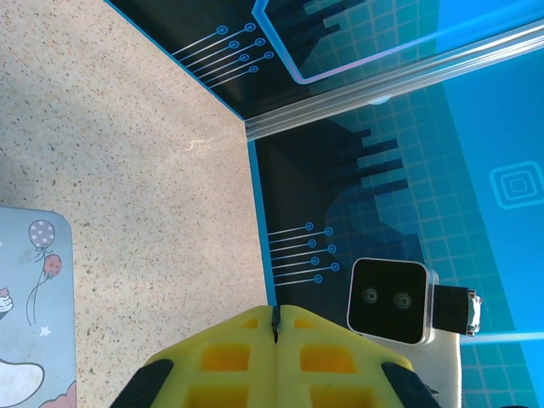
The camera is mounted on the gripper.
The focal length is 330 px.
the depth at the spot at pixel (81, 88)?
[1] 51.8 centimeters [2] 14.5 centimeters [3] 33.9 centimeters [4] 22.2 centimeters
3
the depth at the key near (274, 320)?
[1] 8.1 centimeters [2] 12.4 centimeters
1
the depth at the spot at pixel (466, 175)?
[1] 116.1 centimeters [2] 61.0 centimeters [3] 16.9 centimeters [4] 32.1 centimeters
2
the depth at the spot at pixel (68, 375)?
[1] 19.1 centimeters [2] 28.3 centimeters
1
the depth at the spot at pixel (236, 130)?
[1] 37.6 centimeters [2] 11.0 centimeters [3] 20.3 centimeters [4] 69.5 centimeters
4
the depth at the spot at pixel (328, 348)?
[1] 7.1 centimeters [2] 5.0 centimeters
1
